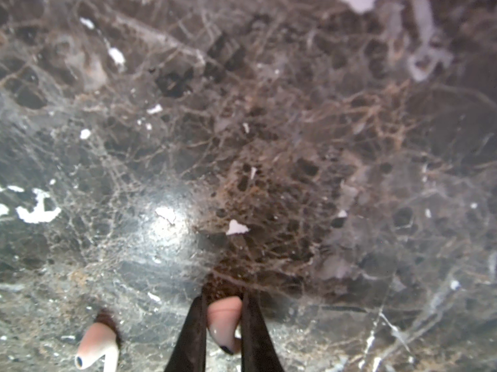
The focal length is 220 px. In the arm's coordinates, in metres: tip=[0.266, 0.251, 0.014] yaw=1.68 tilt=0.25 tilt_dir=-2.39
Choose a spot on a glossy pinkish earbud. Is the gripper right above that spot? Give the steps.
Glossy pinkish earbud: at (224, 310)
Where the gripper would land: (218, 308)
Error right in the image ≈ 0.003 m
Error up in the image ≈ 0.001 m
Image right, in the arm's axes = (cos(yaw), sin(yaw)) = (cos(1.68), sin(1.68)) = (-0.109, 0.994)
Image up, in the arm's axes = (-sin(yaw), cos(yaw)) = (-0.994, -0.109)
Move = error right × image right + error up × image up = 0.003 × (-0.109, 0.994) + 0.001 × (-0.994, -0.109) = (-0.001, 0.003) m
Target = tip + move = (0.266, 0.251) + (-0.001, 0.003) = (0.265, 0.254) m
Length of the move = √((-0.001)² + 0.003²) = 0.003 m
Lined up (within 0.02 m)? 0.003 < 0.02, so yes
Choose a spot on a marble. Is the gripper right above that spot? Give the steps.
Marble: at (123, 115)
Where the gripper would land: (218, 308)
Error right in the image ≈ -0.034 m
Error up in the image ≈ 0.073 m
Image right, in the arm's axes = (cos(yaw), sin(yaw)) = (cos(1.68), sin(1.68)) = (-0.109, 0.994)
Image up, in the arm's axes = (-sin(yaw), cos(yaw)) = (-0.994, -0.109)
Move = error right × image right + error up × image up = -0.034 × (-0.109, 0.994) + 0.073 × (-0.994, -0.109) = (-0.069, -0.042) m
Target = tip + move = (0.266, 0.251) + (-0.069, -0.042) = (0.197, 0.209) m
Length of the move = √((-0.069)² + (-0.042)²) = 0.081 m
Lined up (within 0.02 m)? 0.081 ≥ 0.02, so no
